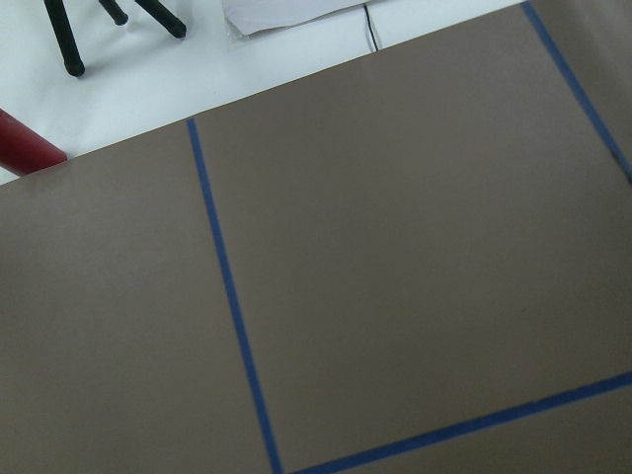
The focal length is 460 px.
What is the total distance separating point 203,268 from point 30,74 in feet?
1.684

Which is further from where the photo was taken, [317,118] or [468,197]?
[317,118]

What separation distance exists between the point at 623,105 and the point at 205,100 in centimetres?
51.2

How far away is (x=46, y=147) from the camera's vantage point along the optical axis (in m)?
0.616

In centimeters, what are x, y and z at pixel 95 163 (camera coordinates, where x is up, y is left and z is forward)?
(8.8, 25.6, 53.2)

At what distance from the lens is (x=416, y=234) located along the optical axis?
1.476 feet

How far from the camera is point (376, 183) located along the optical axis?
0.472m

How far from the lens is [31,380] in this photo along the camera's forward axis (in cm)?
46.5

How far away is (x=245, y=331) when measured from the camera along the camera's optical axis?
446mm

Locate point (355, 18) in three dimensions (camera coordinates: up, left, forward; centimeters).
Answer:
(32.2, -5.6, 66.6)

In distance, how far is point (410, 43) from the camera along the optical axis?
20.42 inches

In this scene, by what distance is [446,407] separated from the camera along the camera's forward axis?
0.399m

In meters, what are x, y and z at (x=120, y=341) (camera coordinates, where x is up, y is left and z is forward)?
(-0.102, 0.197, 0.463)

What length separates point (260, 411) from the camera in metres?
0.422

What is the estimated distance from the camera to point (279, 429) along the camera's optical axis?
415 millimetres

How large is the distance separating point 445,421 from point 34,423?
395mm

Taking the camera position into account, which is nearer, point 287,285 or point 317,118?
point 287,285

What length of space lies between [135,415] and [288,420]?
149 millimetres

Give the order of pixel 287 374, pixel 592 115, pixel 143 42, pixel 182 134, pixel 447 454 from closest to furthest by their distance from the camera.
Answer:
pixel 447 454 → pixel 287 374 → pixel 592 115 → pixel 182 134 → pixel 143 42

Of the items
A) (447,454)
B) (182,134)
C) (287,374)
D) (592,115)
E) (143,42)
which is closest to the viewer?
(447,454)

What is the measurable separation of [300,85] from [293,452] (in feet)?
1.255

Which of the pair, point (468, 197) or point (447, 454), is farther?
point (468, 197)

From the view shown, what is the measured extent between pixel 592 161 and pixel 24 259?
60.3 cm
